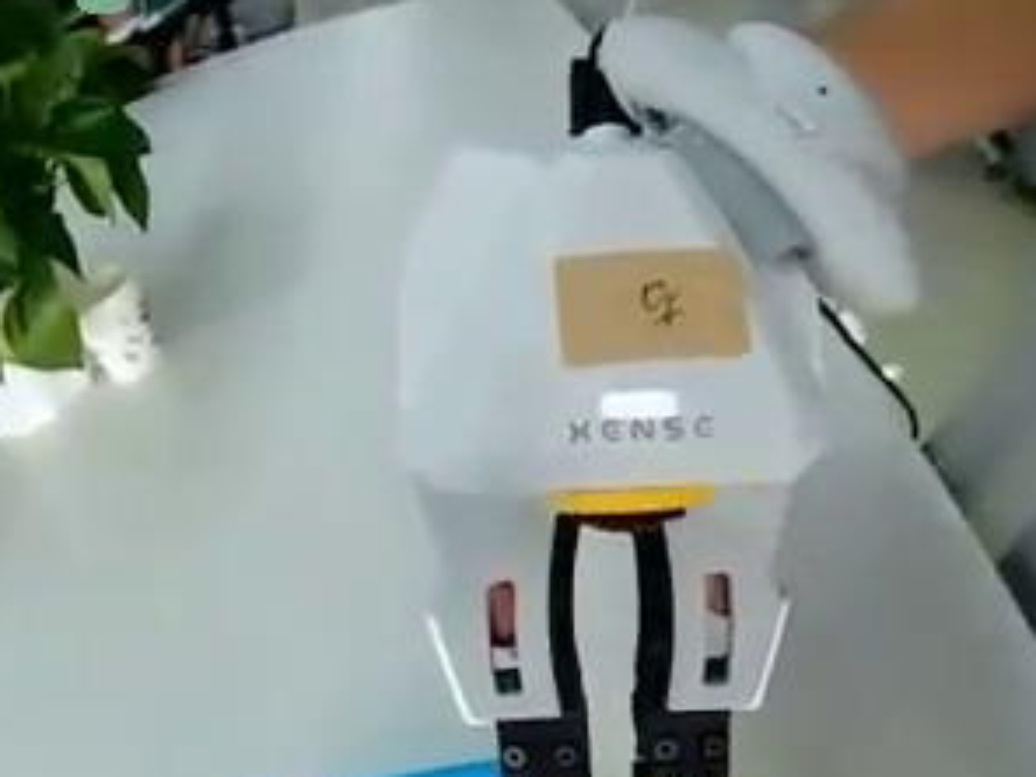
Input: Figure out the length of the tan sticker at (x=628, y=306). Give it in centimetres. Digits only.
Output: 2.5
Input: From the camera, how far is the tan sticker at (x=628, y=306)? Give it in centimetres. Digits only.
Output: 9.8
